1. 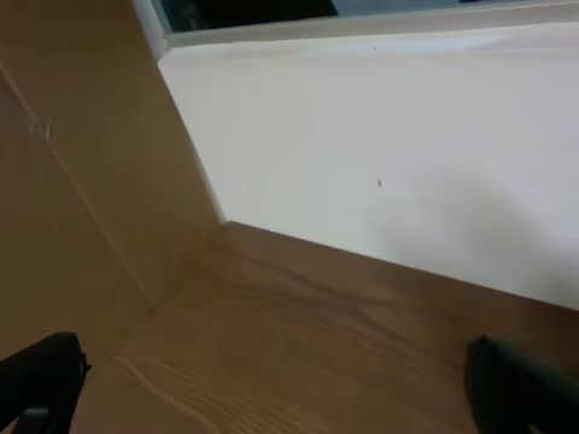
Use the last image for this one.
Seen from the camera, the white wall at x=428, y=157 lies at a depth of 486 millimetres.
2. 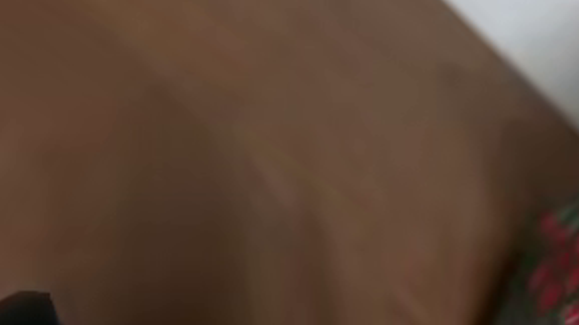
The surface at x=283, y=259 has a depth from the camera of 424 millimetres.
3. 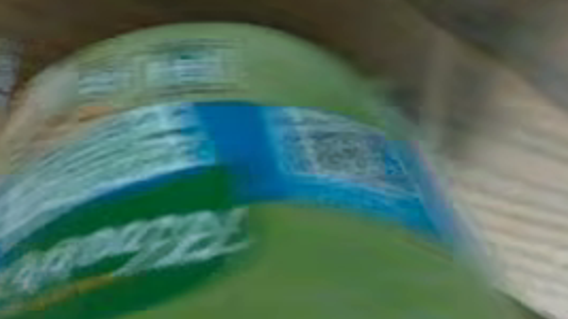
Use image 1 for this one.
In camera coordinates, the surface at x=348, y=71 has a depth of 466 millimetres.
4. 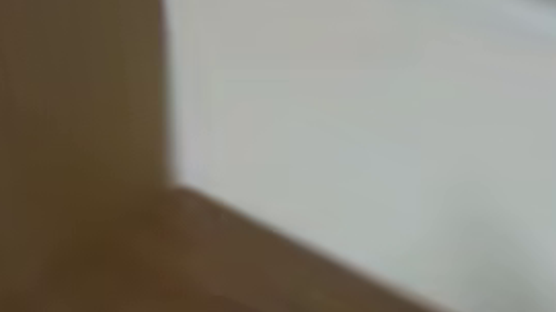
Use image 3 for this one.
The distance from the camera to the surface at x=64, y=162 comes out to 72 millimetres.
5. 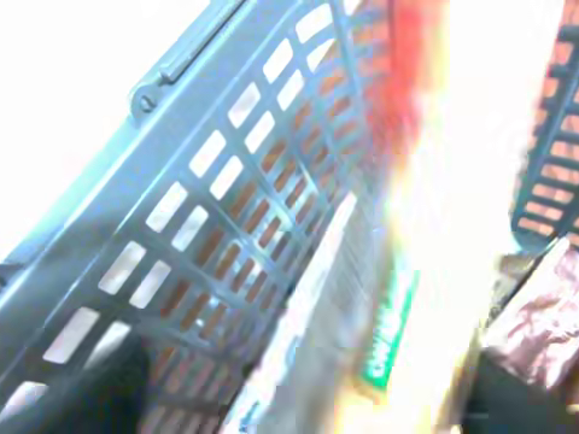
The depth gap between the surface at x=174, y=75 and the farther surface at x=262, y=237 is 89 millimetres.
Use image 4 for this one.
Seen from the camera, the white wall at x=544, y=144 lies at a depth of 546 millimetres.
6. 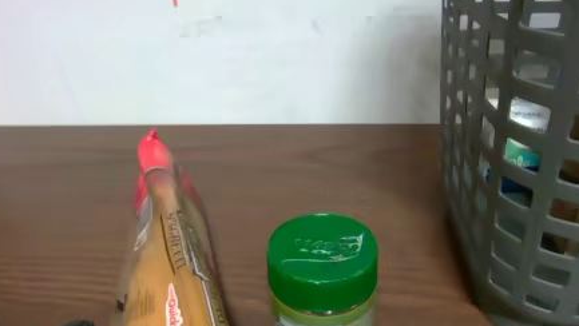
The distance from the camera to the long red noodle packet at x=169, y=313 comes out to 263 millimetres.
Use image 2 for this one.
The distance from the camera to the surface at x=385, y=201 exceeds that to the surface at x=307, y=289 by 67 millimetres.
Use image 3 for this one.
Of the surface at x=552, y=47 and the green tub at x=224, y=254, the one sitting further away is the surface at x=552, y=47.
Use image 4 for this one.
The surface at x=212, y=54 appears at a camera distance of 759 millimetres.
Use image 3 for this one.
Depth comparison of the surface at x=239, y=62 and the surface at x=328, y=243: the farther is the surface at x=239, y=62.
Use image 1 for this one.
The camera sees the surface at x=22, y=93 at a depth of 473 millimetres.
